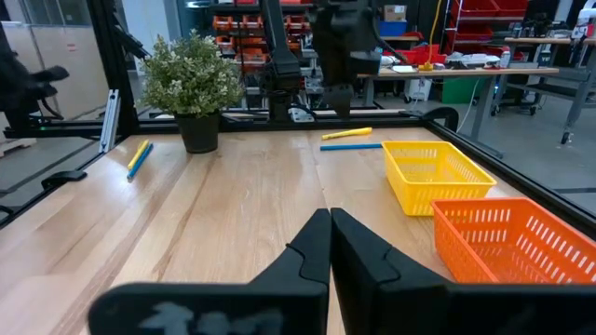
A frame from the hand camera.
> How far past the fingertips, in the pointing direction, is the orange tray seen at 506,243? No need to be exact.
Around 0.19 m
> Should you shift left or right to be lined up with the orange tray seen at 506,243?
Right
